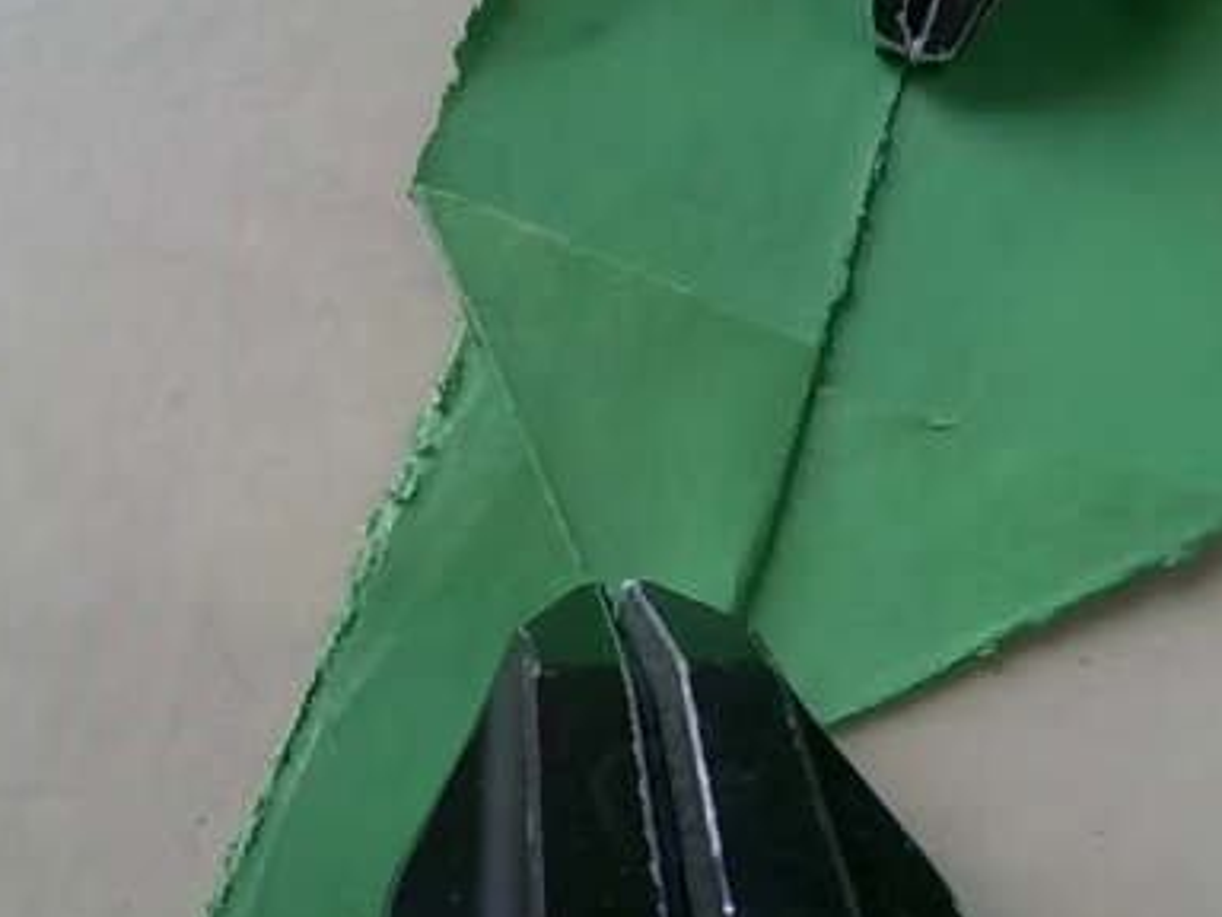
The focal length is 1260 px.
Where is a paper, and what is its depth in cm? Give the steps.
Location: (854, 351)
Endpoints: (459, 339), (1182, 553)
Size in the image = √((1182 − 459)² + (553 − 339)²) = 754 px
Physical size ≈ 6.6 cm
Distance from the camera = focal length × physical size ÷ size in the image = 1260 × 6.6 ÷ 754 = 11.0 cm
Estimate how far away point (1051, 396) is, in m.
0.113
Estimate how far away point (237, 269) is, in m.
0.119
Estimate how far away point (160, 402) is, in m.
0.113
